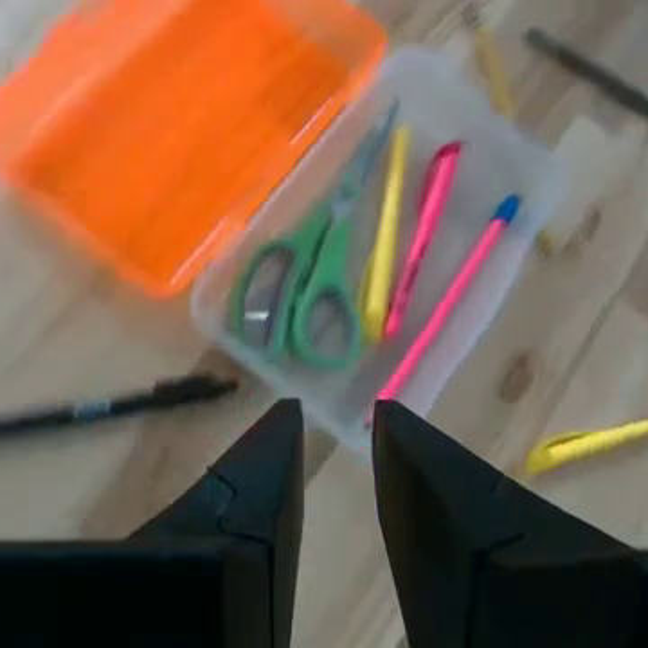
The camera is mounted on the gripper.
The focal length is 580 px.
(1) If the robot picked up the pink highlighter at 441,170, which horizontal direction would it need to carry it to reach the bright orange hinged lid at 173,98?
Solution: left
(2) Please indicate whether the yellow marker at 573,447 is to the left or right of the robot's gripper in the image.
Solution: right
(3) in the image, relative to the pink marker at 506,213, is the bright orange hinged lid at 173,98 left or right?
Solution: left
